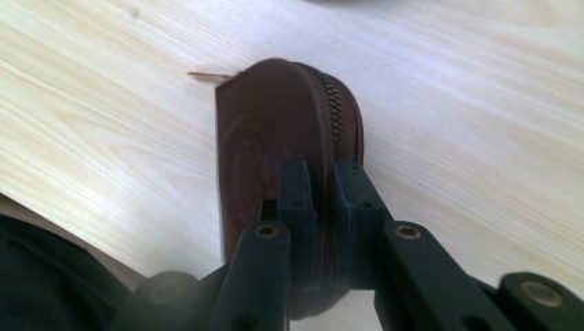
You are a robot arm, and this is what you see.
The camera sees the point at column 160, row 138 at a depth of 181 mm.
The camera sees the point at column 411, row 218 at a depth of 168 mm.
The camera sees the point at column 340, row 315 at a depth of 182 mm.
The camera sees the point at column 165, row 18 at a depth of 169 mm.
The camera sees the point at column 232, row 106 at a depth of 166 mm.
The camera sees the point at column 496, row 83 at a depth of 150 mm.
